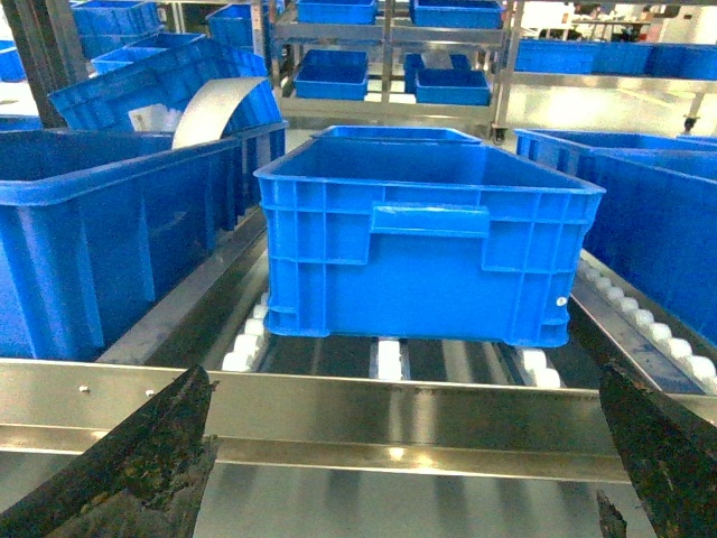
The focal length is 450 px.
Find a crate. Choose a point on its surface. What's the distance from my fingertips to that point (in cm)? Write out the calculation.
Where the fingertips would meet: at (406, 379), depth ≈ 10.0 cm
Crate: at (399, 240), depth ≈ 40.8 cm
Forward = object depth - fingertip depth = 40.8 - 10.0 = 30.8 cm
Right of the fingertips ≈ 2.0 cm
Down from the fingertips ≈ -5.7 cm
Straight-line distance = sqrt(forward^2 + right^2 + down^2) = sqrt(30.8^2 + 2.0^2 + (-5.7)^2) = 31.4 cm
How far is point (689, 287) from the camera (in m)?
0.506
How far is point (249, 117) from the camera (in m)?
0.874
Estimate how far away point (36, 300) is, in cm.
35.6
